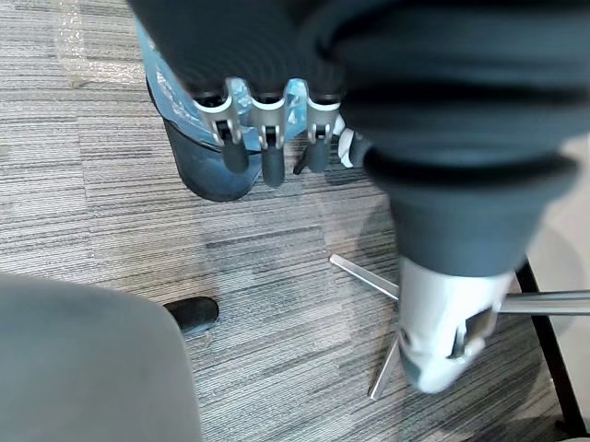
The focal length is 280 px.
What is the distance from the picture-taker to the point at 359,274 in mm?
652

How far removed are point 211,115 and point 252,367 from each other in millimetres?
538

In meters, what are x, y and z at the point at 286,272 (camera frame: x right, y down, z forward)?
(-0.037, 0.096, 0.622)

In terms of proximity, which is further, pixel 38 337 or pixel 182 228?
pixel 182 228

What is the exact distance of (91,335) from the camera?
11.1 centimetres

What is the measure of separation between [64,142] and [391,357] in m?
0.80

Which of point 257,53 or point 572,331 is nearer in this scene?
point 257,53

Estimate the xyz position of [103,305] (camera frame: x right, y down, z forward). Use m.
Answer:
(-0.086, 0.033, 0.121)

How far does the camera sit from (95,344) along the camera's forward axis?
110 mm

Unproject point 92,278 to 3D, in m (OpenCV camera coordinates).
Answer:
(-0.364, 0.086, 0.485)

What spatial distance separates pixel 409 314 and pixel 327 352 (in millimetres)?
601

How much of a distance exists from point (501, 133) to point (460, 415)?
0.88m

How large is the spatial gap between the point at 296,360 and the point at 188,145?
1.514ft

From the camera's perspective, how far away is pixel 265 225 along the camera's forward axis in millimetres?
628

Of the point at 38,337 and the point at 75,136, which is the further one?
the point at 75,136

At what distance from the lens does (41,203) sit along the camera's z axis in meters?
0.48

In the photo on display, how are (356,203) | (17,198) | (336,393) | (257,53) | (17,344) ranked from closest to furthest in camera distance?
(257,53)
(17,344)
(17,198)
(336,393)
(356,203)

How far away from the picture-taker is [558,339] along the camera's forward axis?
810mm

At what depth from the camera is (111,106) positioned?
0.56 meters

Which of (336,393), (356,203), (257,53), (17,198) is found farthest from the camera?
(356,203)

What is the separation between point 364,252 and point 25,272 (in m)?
0.66

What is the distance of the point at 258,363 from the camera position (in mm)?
558

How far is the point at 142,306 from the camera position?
0.450ft
